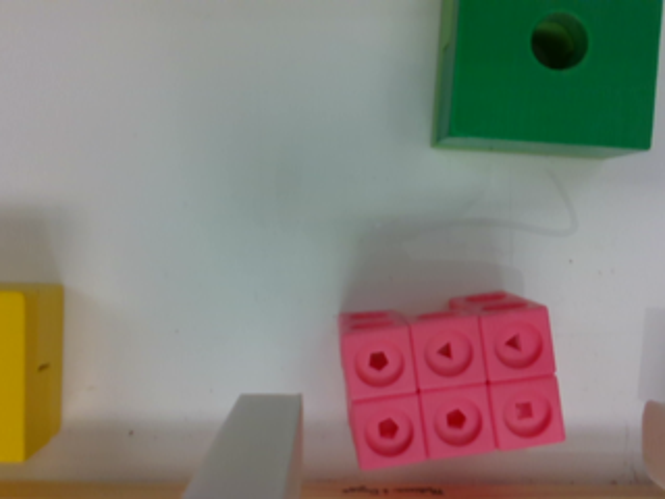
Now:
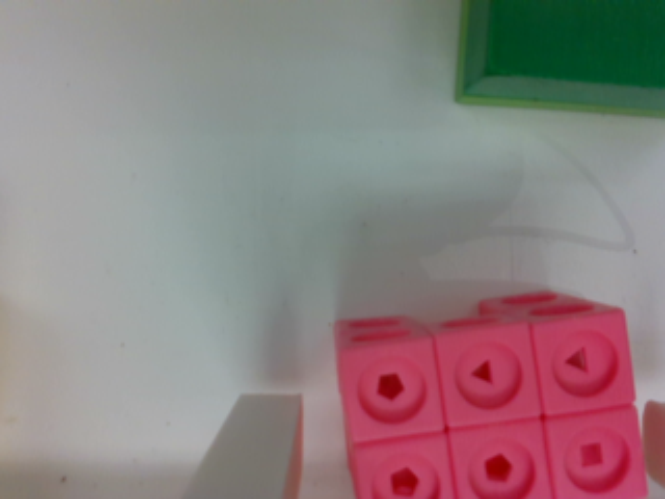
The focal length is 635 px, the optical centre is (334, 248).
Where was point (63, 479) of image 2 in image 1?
[131, 432]
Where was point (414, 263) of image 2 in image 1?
[399, 269]
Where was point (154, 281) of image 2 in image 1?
[201, 283]
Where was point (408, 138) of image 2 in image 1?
[395, 174]
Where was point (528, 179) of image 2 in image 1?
[487, 206]
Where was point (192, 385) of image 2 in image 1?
[229, 362]
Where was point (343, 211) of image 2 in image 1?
[345, 229]
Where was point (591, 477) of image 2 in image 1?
[524, 426]
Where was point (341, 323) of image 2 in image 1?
[343, 315]
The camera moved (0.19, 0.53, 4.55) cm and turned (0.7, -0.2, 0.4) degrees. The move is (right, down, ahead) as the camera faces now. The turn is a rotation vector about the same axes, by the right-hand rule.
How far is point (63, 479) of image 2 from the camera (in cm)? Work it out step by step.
Match in image 1: (131, 432)
Lens distortion: small
With the camera's turn undone = (131, 432) rotated by (-0.7, 0.2, -0.4) degrees = (134, 442)
Shift in x = 134 − 63 = 71 px
Pixels from centre = 134 − 334 = -200 px
Depth = (focal length × move right − pixels from centre × move ahead) ÷ shift = (635 × 0.19 − (-200) × 4.55) ÷ 71 = (120.65 − (-910)) ÷ 71 = 1030.65 ÷ 71 = 14.5 cm
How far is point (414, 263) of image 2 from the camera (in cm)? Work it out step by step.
Match in image 1: (399, 269)
Lens distortion: small
With the camera's turn undone = (399, 269) rotated by (-0.7, 0.2, -0.4) degrees = (401, 276)
Shift in x = 401 − 414 = -13 px
Pixels from centre = 401 − 334 = 67 px
Depth = (focal length × move right − pixels from centre × move ahead) ÷ shift = (635 × 0.19 − 67 × 4.55) ÷ (-13) = (120.65 − 304.85) ÷ (-13) = -184.2 ÷ (-13) = 14.2 cm
